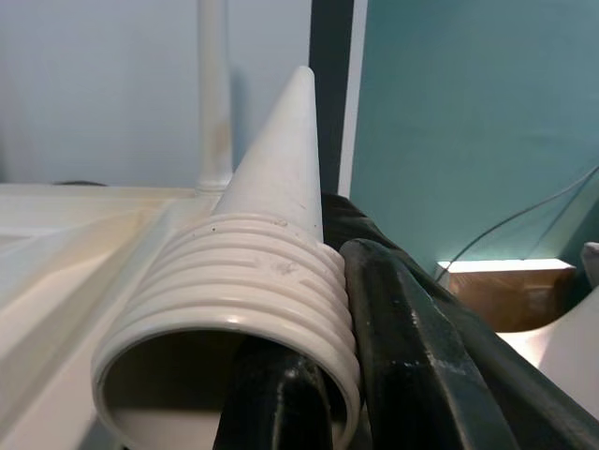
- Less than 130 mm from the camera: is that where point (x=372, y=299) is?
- Yes.
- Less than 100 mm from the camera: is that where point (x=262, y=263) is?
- Yes.
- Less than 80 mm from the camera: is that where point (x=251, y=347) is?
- Yes.
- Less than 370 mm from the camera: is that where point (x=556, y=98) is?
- No.
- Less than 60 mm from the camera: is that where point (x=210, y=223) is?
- No.
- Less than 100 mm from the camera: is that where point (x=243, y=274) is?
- Yes.
